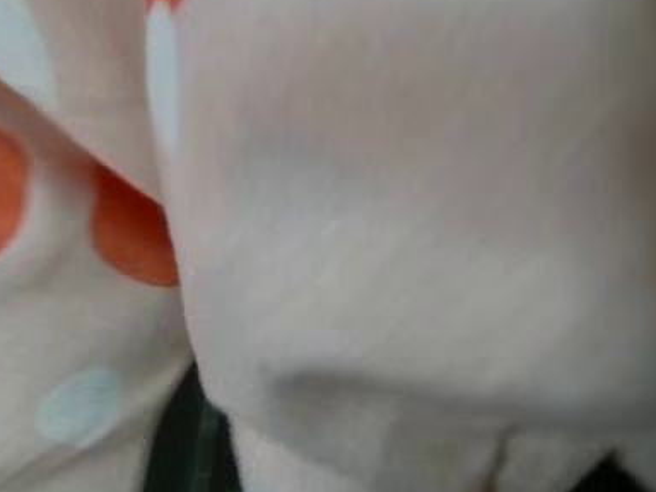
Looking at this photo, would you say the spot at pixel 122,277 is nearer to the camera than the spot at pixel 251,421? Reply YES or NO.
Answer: NO
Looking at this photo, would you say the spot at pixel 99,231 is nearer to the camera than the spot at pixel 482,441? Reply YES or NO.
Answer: NO
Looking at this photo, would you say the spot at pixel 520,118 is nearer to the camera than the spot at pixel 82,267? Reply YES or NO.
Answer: YES
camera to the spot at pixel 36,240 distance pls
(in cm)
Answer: 9.8 centimetres
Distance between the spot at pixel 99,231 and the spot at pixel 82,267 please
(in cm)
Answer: 0.6 centimetres
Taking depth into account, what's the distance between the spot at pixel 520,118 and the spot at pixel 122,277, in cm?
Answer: 6.2 centimetres
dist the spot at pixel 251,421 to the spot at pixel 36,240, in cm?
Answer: 5.0 centimetres
